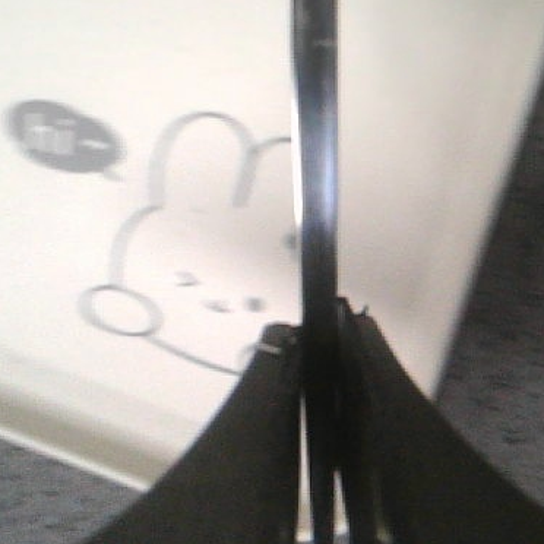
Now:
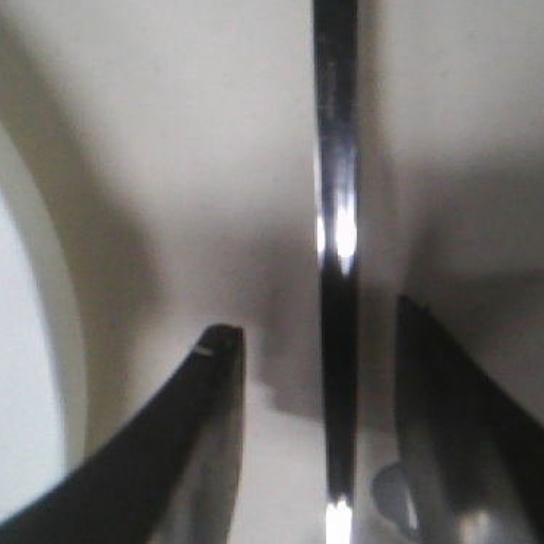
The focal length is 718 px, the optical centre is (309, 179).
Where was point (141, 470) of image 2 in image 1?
on the gripper
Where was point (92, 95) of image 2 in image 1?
out of view
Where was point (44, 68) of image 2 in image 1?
out of view
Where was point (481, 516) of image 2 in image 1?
on the gripper
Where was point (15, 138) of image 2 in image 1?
out of view
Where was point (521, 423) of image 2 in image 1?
on the gripper
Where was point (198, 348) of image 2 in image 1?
on the gripper
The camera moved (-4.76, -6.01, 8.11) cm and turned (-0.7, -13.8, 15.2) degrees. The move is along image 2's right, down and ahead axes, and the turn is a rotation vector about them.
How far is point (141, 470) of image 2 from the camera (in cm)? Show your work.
Match in image 1: it moves with the camera, so can't triangulate
Depth ≈ 7.4 cm
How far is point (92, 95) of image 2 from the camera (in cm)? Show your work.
Match in image 1: out of view, so can't triangulate
Depth ≈ 13.4 cm
